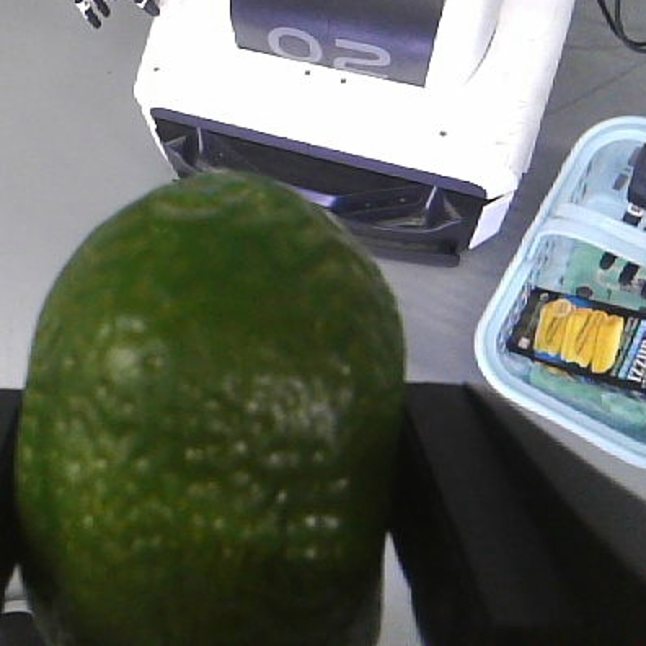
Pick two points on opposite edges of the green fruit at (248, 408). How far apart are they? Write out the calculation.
Actual size ≈ 4.9 cm
Opposite edges: (22, 408), (400, 408)
Apparent size = 400 - 22 = 378 px
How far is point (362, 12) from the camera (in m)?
0.766
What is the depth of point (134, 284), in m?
0.090
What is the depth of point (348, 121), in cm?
85.1
